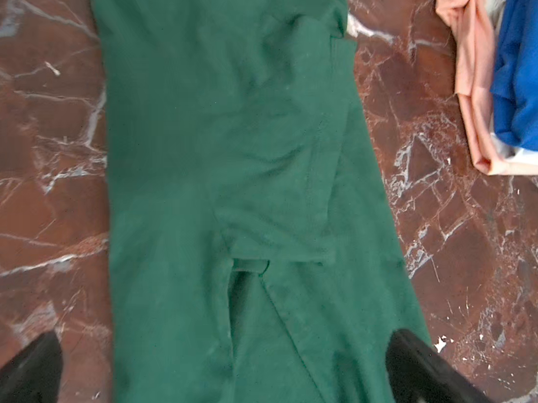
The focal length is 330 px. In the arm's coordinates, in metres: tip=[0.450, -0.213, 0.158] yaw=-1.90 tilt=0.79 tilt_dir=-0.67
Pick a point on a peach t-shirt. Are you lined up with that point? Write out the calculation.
Peach t-shirt: pixel (473, 83)
Spot straight below the gripper: (156, 300)
Error right in the image ≈ 0.324 m
Error up in the image ≈ 0.193 m
Image right, in the arm's axes = (cos(yaw), sin(yaw)) = (cos(-1.90), sin(-1.90)) = (-0.323, -0.946)
Image up, in the arm's axes = (-sin(yaw), cos(yaw)) = (0.946, -0.323)
Move = error right × image right + error up × image up = 0.324 × (-0.323, -0.946) + 0.193 × (0.946, -0.323) = (0.078, -0.369) m
Goal = tip + move = (0.450, -0.213) + (0.078, -0.369) = (0.528, -0.582) m
Length of the move = √(0.078² + (-0.369)²) = 0.377 m
Lined up (within 0.02 m)? 0.377 ≥ 0.02, so no
